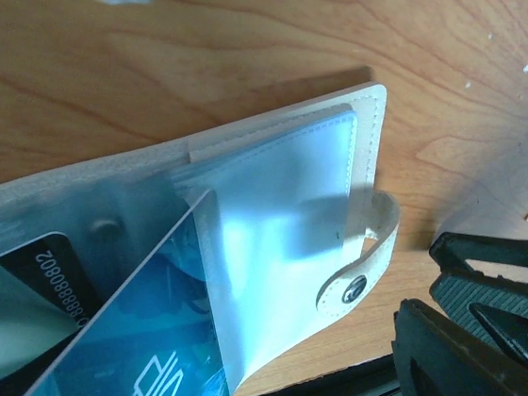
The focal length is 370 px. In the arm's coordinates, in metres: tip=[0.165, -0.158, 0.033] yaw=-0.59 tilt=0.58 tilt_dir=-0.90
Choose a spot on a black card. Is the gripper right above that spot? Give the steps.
Black card: pixel (40, 260)
Spot straight below the gripper: (239, 282)
Gap right in the image ≈ -0.041 m
Gap up in the image ≈ 0.031 m
Image right, in the arm's axes = (cos(yaw), sin(yaw)) = (cos(-0.59), sin(-0.59)) = (0.831, -0.556)
Image up, in the arm's axes = (-sin(yaw), cos(yaw)) = (0.556, 0.831)
Move = gap right × image right + gap up × image up = -0.041 × (0.831, -0.556) + 0.031 × (0.556, 0.831) = (-0.017, 0.049) m
Target = tip + move = (0.165, -0.158) + (-0.017, 0.049) = (0.148, -0.109) m
Distance to move = √((-0.017)² + 0.049²) = 0.052 m
Lined up (within 0.02 m)? 0.052 ≥ 0.02, so no
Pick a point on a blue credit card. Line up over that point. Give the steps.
Blue credit card: pixel (125, 356)
Spot straight below the gripper: (239, 282)
Gap right in the image ≈ -0.034 m
Gap up in the image ≈ 0.020 m (as if seen from straight overhead; perspective puts the point's pixel below the landing spot)
Image right, in the arm's axes = (cos(yaw), sin(yaw)) = (cos(-0.59), sin(-0.59)) = (0.831, -0.556)
Image up, in the arm's axes = (-sin(yaw), cos(yaw)) = (0.556, 0.831)
Move = gap right × image right + gap up × image up = -0.034 × (0.831, -0.556) + 0.020 × (0.556, 0.831) = (-0.017, 0.036) m
Target = tip + move = (0.165, -0.158) + (-0.017, 0.036) = (0.148, -0.122) m
Distance to move = √((-0.017)² + 0.036²) = 0.040 m
Lined up before moving (within 0.02 m)? 0.040 ≥ 0.02, so no
